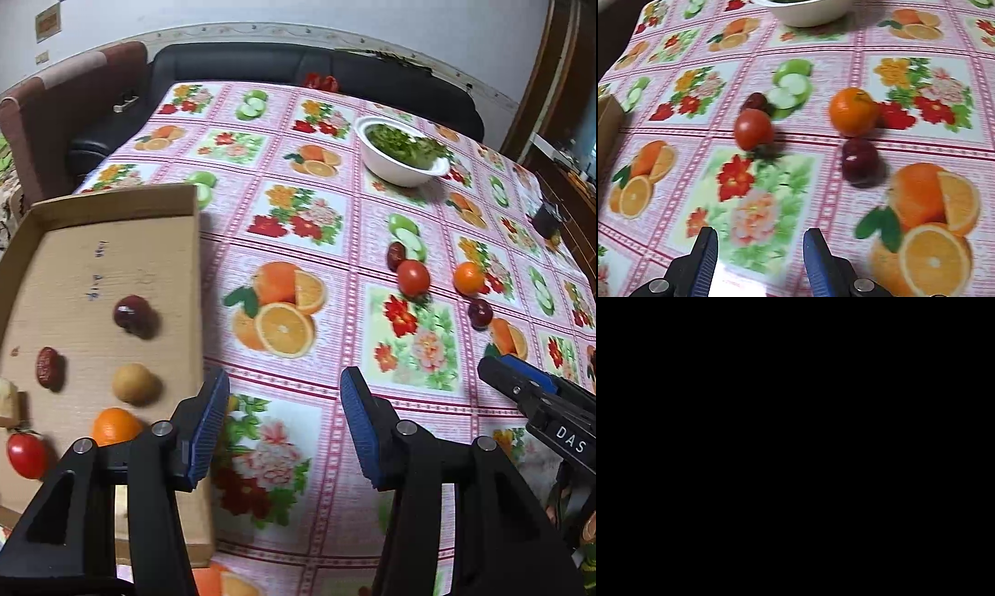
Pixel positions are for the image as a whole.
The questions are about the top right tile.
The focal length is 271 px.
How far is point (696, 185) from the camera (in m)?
0.216
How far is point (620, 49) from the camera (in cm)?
128.3
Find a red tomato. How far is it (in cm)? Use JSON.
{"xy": [752, 129], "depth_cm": 19.4}
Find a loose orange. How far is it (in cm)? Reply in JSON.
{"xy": [852, 110], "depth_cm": 17.1}
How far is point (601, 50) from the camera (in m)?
1.178
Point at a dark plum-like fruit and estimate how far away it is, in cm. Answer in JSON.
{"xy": [860, 159], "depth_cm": 15.5}
